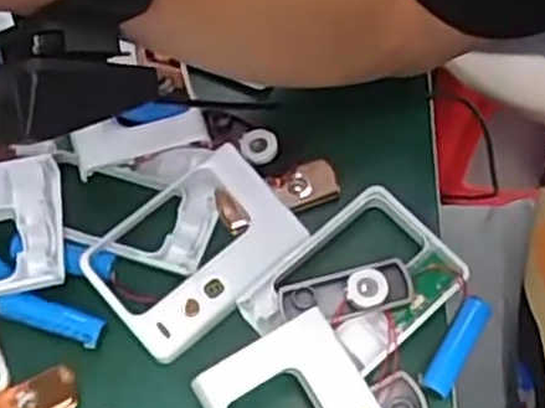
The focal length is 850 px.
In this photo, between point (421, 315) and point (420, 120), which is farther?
point (420, 120)

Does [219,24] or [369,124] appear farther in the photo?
[369,124]

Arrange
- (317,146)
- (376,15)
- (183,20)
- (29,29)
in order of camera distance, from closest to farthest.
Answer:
1. (29,29)
2. (183,20)
3. (376,15)
4. (317,146)

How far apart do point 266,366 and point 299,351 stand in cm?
1.6

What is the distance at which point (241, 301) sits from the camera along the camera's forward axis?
1.324 feet

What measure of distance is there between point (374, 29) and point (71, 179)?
16.5 centimetres

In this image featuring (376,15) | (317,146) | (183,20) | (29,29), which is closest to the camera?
(29,29)

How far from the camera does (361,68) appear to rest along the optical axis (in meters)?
0.41

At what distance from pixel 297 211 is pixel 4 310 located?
5.77 inches

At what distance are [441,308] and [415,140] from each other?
99 mm

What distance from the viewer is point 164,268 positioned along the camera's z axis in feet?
1.35

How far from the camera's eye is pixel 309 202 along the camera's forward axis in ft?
1.42

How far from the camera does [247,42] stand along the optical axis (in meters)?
0.36

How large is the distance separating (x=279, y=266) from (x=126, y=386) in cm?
9.0

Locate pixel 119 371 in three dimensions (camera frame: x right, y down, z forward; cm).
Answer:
(-7.0, 7.8, 39.7)

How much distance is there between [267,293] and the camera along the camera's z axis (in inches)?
15.97

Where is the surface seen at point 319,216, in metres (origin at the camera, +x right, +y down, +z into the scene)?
(0.024, 0.006, 0.431)

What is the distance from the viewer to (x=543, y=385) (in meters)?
0.44

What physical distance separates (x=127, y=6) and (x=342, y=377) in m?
0.18

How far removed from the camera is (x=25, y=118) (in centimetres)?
30.1

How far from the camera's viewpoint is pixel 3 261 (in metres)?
0.41

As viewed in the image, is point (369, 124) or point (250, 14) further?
point (369, 124)

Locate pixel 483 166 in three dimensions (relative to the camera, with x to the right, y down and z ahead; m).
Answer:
(0.278, -0.049, 1.109)
